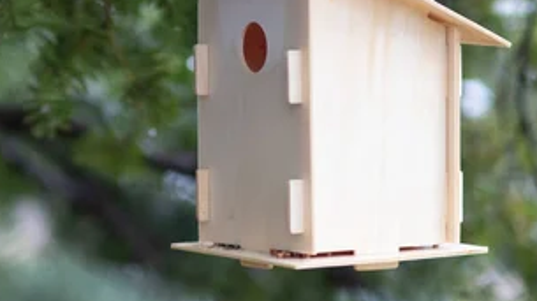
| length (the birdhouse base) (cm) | 17.2 |
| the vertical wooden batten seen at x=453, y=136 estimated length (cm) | 12.8 |
